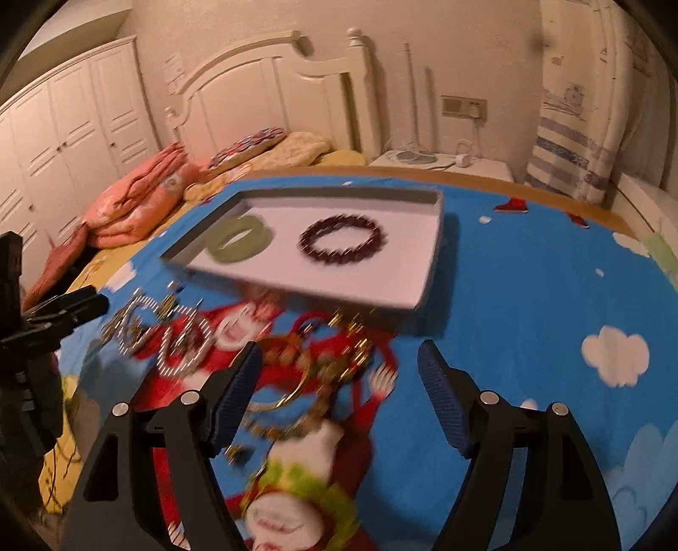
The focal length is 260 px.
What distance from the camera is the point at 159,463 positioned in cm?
11.6

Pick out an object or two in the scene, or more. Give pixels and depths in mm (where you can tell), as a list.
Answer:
- curtain (576,127)
- shallow white tray (428,237)
- white nightstand (445,160): 833 mm
- dark red bead bracelet (343,237)
- green jade bangle (240,238)
- pearl necklace (170,335)

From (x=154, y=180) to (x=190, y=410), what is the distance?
1245mm

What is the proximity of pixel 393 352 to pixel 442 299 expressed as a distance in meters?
0.060

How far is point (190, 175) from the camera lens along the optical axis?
3.490ft

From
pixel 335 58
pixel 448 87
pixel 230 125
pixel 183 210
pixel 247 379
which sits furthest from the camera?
pixel 230 125

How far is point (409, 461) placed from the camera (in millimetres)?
113

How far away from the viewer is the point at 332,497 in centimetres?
10.3

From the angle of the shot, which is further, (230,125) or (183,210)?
(230,125)

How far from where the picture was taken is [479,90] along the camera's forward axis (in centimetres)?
66.7

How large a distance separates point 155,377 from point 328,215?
0.259 meters

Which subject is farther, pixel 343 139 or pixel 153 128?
pixel 153 128

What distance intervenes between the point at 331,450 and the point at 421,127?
42.81 inches

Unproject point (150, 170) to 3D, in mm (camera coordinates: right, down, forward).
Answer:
(-889, -514, 900)

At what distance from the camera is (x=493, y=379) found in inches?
5.38

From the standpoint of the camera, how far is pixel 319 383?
155mm

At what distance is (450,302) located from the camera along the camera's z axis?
0.188m

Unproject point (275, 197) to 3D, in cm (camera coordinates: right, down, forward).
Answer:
(-9.3, -11.8, 35.2)
